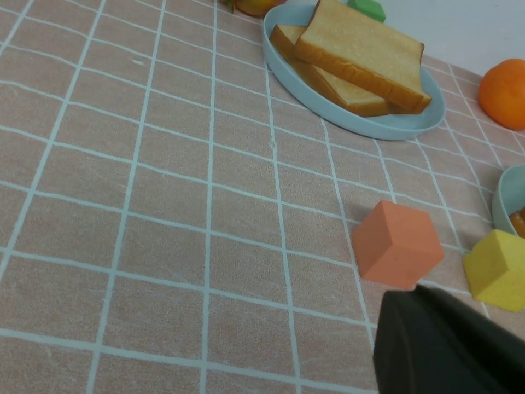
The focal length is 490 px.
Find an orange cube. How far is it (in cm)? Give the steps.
Pixel: (394, 243)
Edge pixels: (352, 234), (442, 258)
Apparent size = sqrt((442 - 352)**2 + (258 - 234)**2) = 93 px
Actual size ~ 5.6 cm
Depth = focal length * actual size / apparent size = 490 * 5.6 / 93 = 29.5 cm
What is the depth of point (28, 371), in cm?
18.7
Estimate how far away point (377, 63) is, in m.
0.428
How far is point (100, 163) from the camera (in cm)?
27.5
